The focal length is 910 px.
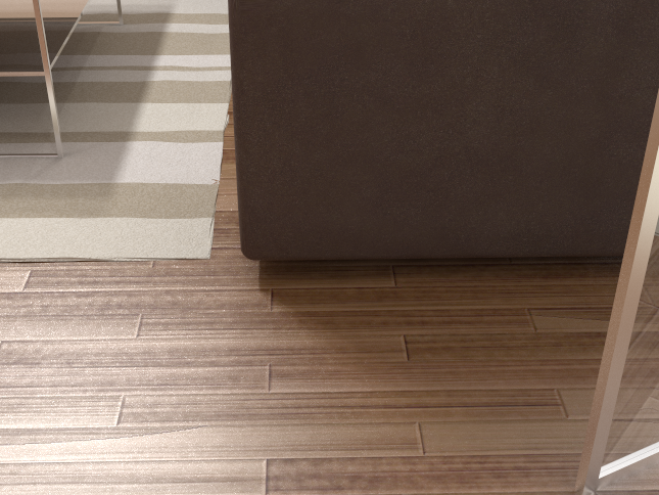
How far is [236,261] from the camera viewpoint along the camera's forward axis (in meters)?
2.19

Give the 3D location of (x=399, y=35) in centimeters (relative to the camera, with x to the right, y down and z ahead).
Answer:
(14, -42, 178)

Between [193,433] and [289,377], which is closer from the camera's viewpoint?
[193,433]

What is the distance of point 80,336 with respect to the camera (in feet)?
6.39

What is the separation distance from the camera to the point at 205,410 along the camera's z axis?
69.7 inches

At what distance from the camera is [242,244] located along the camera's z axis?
81.3 inches

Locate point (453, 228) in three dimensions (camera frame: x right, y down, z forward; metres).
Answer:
(0.28, -0.04, 2.04)

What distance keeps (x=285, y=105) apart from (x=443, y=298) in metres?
0.58

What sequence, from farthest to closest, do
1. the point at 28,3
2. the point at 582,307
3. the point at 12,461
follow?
the point at 28,3, the point at 582,307, the point at 12,461

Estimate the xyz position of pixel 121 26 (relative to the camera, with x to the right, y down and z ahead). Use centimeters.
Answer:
(-82, -87, 349)

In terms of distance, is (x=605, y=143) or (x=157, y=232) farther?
(x=157, y=232)

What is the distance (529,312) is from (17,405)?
1095mm

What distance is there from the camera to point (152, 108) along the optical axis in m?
2.87

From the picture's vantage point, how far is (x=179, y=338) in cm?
195

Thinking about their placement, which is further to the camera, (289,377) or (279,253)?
(279,253)

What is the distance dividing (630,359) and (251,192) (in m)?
0.87

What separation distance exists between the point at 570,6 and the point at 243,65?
655mm

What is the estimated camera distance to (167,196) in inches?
95.5

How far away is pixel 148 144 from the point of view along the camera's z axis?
267 centimetres

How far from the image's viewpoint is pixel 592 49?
5.94ft

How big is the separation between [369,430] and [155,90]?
5.47 ft

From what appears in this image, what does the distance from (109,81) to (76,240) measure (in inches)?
38.3

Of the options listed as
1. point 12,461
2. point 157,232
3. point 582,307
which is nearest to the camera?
point 12,461
